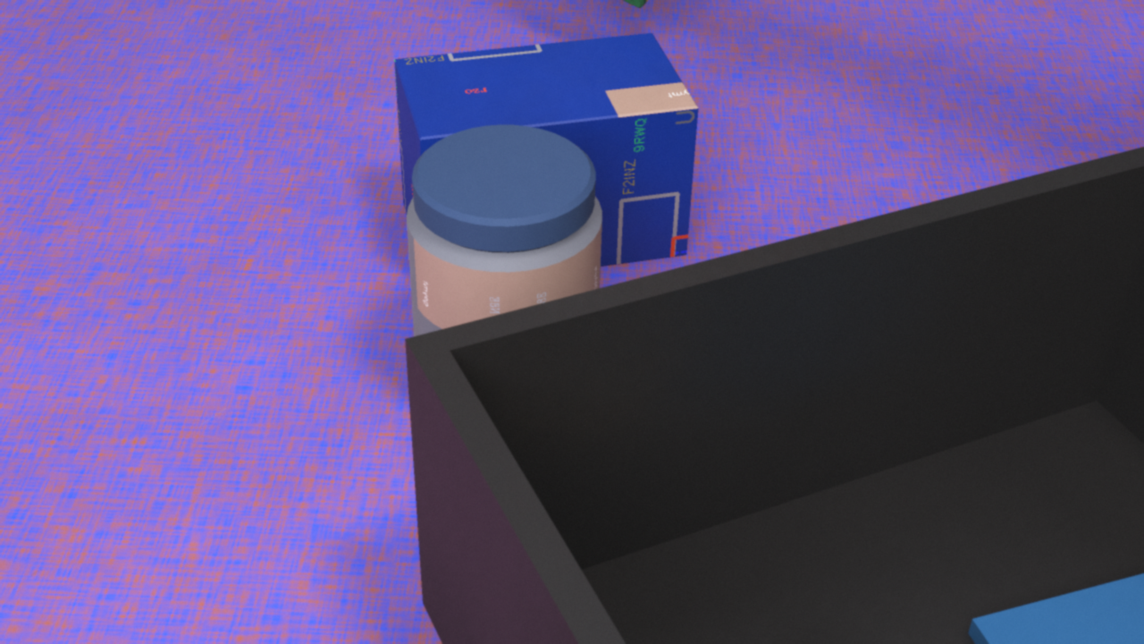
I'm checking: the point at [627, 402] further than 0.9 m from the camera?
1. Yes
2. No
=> 2.
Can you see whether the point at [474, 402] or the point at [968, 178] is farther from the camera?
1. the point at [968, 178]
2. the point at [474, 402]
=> 1.
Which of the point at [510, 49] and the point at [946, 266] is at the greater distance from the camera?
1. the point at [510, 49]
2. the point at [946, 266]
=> 1.
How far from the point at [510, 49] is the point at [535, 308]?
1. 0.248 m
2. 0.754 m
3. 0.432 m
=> 1.
